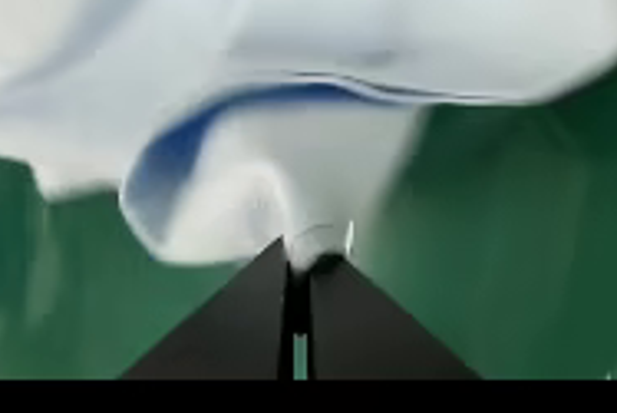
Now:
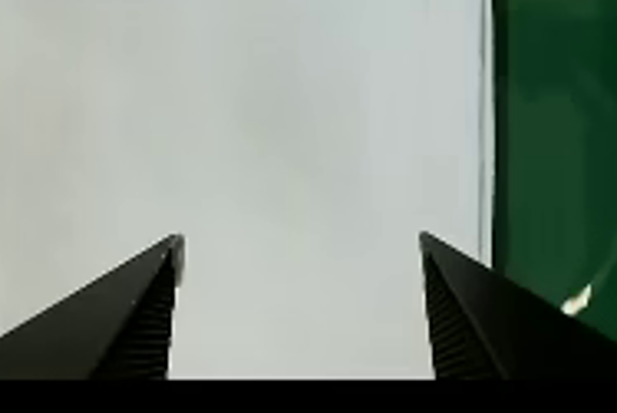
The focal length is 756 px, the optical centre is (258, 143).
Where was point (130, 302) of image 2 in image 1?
on the gripper
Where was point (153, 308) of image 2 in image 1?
on the gripper
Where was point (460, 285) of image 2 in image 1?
on the gripper
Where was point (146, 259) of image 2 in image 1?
on the gripper
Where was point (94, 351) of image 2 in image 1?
on the gripper
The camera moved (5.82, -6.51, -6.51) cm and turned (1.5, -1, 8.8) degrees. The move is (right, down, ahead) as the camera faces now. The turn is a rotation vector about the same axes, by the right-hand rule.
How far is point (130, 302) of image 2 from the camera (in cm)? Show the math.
In image 1: it moves with the camera, so can't triangulate
Depth by eye ≈ 12.9 cm
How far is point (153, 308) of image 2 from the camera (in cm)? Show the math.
In image 1: it moves with the camera, so can't triangulate
Depth by eye ≈ 14.2 cm
